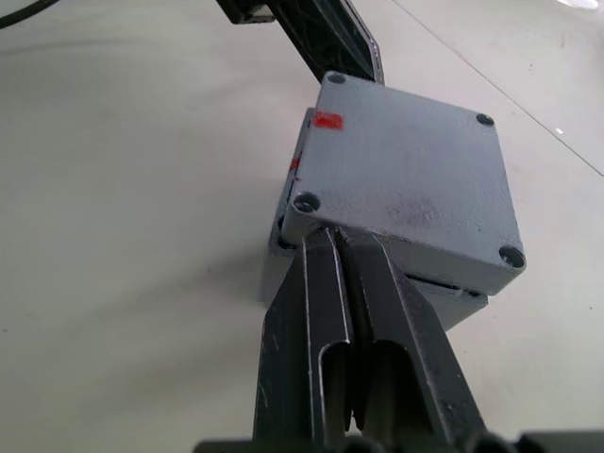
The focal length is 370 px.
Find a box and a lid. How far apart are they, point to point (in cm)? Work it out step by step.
Box: at (283, 212), depth ≈ 10.7 cm
Lid: at (405, 180), depth ≈ 11.3 cm
Difference in the image plane ≈ 3.8 cm
Depth difference = 11.3 - 10.7 = 0.6 cm
Distance = sqrt(difference in the image plane^2 + depth difference^2) = sqrt(3.8^2 + 0.6^2) = 3.8 cm
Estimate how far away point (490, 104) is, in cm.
26.6
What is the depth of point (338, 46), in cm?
15.1
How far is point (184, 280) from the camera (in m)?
0.145
